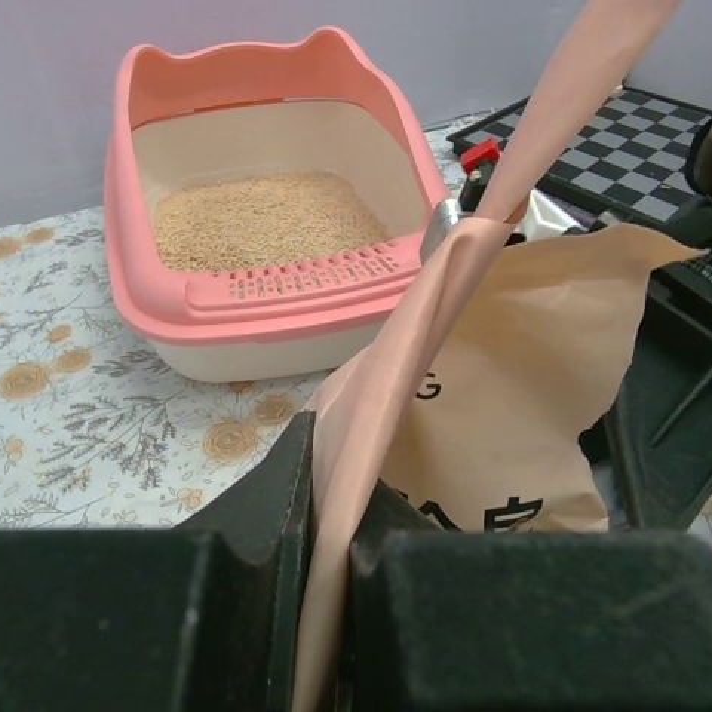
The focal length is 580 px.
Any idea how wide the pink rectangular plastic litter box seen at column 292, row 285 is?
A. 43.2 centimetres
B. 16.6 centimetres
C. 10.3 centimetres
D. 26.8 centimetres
D
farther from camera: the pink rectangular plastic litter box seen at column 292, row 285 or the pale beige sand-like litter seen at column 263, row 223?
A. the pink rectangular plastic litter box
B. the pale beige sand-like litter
B
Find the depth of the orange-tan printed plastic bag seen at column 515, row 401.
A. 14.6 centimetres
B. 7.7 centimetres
A
